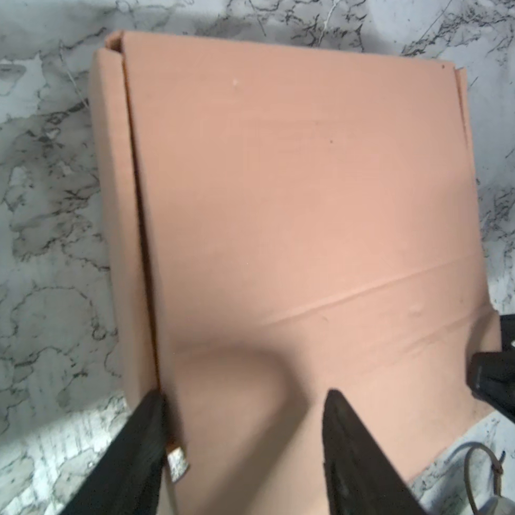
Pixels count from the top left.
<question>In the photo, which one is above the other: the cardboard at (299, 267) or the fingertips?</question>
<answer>The cardboard at (299, 267).</answer>
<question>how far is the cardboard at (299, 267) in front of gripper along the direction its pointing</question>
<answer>20 millimeters.</answer>
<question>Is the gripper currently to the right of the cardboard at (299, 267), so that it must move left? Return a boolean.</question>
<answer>False</answer>
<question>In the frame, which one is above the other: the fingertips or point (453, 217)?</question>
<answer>Point (453, 217).</answer>
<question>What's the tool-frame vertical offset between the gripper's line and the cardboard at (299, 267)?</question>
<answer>Up by 28 millimeters.</answer>
